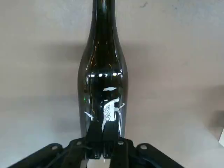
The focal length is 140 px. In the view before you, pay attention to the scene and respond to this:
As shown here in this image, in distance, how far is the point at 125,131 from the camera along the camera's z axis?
33.3cm

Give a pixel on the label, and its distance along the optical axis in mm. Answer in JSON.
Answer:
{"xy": [111, 111], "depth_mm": 204}

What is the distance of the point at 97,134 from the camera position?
11.3 cm

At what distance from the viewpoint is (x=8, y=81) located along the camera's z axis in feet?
0.809

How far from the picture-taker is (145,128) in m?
0.339

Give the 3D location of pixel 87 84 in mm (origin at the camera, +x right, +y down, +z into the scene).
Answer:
(-39, -1, 204)

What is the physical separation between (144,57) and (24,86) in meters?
0.238

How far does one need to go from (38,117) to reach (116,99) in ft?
0.612

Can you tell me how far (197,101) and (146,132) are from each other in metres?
0.146

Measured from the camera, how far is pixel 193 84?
0.307 m

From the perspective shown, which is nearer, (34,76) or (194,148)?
(34,76)

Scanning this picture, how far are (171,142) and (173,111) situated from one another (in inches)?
4.15

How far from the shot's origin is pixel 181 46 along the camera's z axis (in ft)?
0.882

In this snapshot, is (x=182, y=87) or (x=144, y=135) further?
(x=144, y=135)

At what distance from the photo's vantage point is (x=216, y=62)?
29.4 cm

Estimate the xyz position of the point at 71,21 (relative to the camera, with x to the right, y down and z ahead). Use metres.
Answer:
(-0.069, -0.106, 0.224)

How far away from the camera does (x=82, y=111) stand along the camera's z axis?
0.219 metres

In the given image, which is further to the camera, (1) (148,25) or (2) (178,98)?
(2) (178,98)
